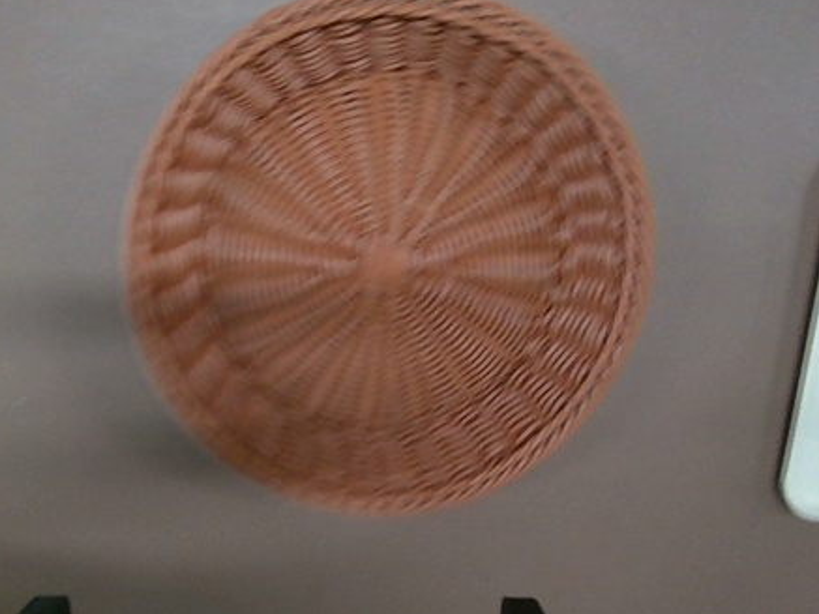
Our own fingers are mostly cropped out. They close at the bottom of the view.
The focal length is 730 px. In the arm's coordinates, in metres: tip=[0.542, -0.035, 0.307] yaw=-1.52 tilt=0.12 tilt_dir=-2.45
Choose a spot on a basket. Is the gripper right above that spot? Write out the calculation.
Basket: at (388, 248)
Where the gripper would land: (287, 335)
Offset right in the picture ≈ 0.064 m
Offset up in the picture ≈ 0.052 m
Picture right, in the arm's axes = (cos(yaw), sin(yaw)) = (cos(-1.52), sin(-1.52)) = (0.051, -0.999)
Picture up, in the arm's axes = (-sin(yaw), cos(yaw)) = (0.999, 0.051)
Move = offset right × picture right + offset up × picture up = 0.064 × (0.051, -0.999) + 0.052 × (0.999, 0.051) = (0.055, -0.061) m
Goal = tip + move = (0.542, -0.035) + (0.055, -0.061) = (0.597, -0.096) m
Distance to move = √(0.055² + (-0.061)²) = 0.082 m
Lined up (within 0.02 m)? 0.082 ≥ 0.02, so no
